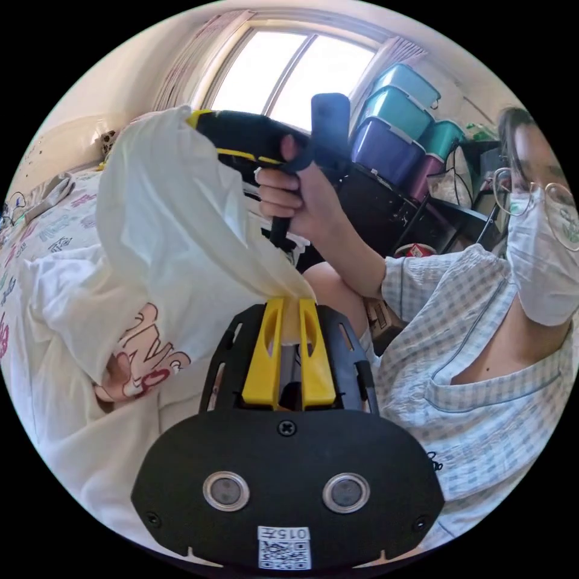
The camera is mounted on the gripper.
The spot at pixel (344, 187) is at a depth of 38.1 in.
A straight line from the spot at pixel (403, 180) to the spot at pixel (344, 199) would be 18.9 in long.
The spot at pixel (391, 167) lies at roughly 33.2 in from the camera.
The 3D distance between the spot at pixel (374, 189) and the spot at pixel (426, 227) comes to 19.4 in.
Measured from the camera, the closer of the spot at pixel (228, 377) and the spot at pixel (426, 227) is the spot at pixel (228, 377).
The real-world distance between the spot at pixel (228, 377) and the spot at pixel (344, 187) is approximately 48.4 in.
